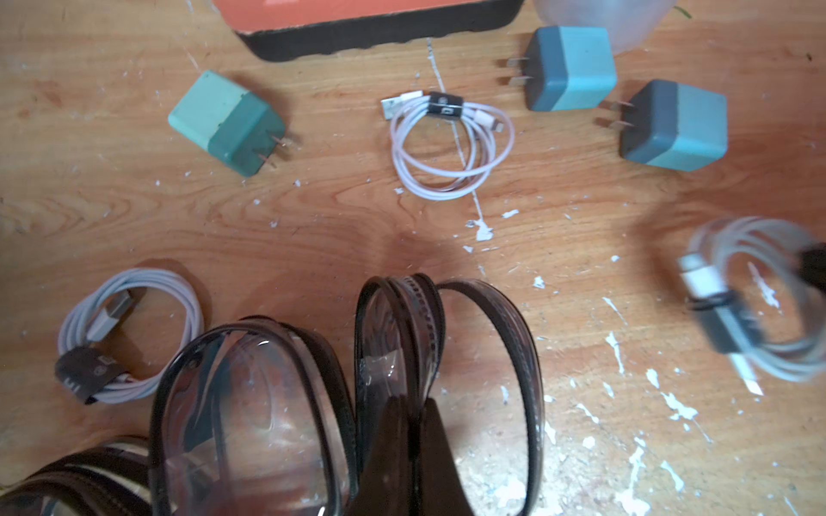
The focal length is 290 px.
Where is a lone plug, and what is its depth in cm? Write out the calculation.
Pixel: (228, 122)
Endpoints: (207, 152), (250, 91)
Size in the image = √((250 − 207)² + (152 − 91)²) = 75 px
Real size ≈ 4.0 cm
Distance from the camera = focal length × real size / size in the image = 290 × 4.0 / 75 = 15.5 cm
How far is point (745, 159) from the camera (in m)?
0.188
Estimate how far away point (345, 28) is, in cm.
17.6
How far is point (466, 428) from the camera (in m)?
0.154
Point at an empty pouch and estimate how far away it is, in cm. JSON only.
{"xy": [249, 402], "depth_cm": 15.3}
